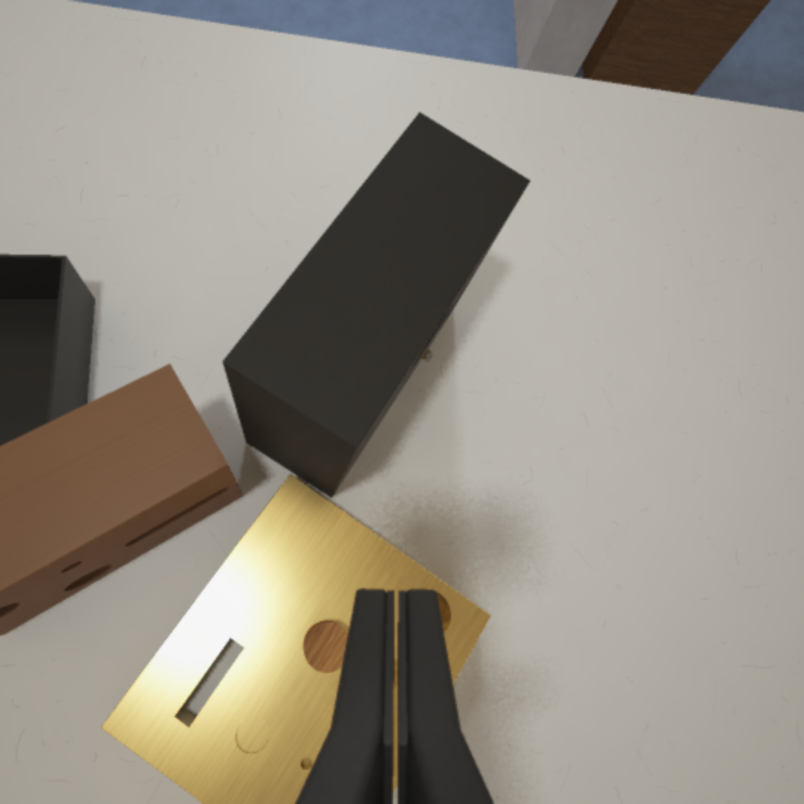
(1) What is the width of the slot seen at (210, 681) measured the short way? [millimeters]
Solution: 12 mm.
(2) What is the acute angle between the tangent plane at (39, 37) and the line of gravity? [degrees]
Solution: 90 degrees.
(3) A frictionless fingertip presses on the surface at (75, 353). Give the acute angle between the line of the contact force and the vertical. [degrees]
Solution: 90 degrees.
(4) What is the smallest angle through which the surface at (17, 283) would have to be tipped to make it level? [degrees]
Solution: 90 degrees.
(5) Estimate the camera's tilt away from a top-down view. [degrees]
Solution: 20 degrees.
